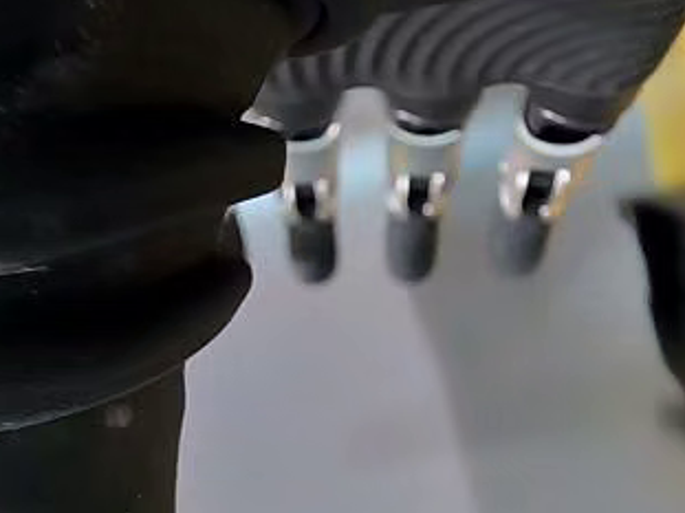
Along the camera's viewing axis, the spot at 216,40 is 67 mm out.
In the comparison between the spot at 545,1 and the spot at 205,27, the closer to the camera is the spot at 205,27.
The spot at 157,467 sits 73 mm from the camera.
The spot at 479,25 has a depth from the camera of 102 mm.
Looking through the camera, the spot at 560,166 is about 159 mm away.
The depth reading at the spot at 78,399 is 60 mm.
